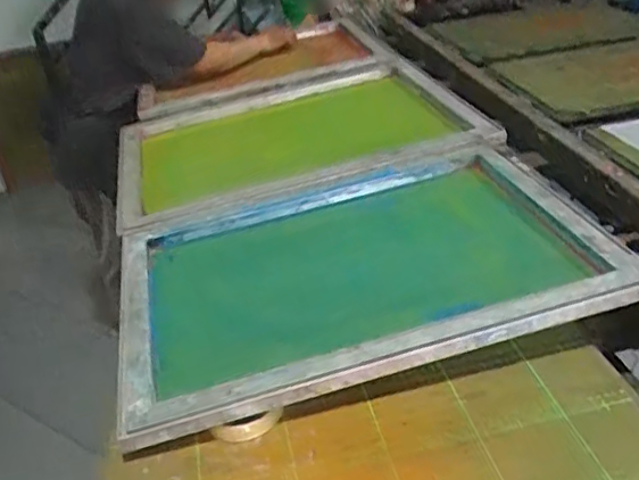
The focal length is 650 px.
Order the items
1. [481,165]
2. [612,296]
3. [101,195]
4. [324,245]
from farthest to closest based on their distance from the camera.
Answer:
[101,195] → [481,165] → [324,245] → [612,296]

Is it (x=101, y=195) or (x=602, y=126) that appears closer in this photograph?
(x=602, y=126)

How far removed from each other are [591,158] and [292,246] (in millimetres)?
568

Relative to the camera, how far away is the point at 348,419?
74.4cm

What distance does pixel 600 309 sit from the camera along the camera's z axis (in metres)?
0.804

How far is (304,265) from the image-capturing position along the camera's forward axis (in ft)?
3.322

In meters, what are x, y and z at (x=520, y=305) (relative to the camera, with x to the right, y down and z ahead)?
(0.246, 0.080, 0.794)

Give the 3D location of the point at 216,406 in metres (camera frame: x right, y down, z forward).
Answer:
(-0.117, 0.190, 0.737)

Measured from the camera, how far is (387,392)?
77.2 centimetres

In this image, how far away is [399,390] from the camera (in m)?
0.772

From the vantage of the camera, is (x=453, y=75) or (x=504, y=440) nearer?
(x=504, y=440)

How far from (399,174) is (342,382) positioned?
529mm

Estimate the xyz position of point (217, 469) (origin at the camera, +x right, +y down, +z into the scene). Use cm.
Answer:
(-11.2, 25.1, 70.9)

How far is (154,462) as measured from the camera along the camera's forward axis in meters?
0.722

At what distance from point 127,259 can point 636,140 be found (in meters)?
0.997

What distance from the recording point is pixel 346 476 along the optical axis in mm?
663

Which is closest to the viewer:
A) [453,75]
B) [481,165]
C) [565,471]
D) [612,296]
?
[565,471]

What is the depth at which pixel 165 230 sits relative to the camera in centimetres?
108.8

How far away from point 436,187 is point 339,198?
17.1cm

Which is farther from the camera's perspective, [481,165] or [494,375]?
[481,165]

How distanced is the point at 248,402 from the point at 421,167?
0.614m

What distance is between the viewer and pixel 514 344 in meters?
0.796

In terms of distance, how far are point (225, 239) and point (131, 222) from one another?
0.172m
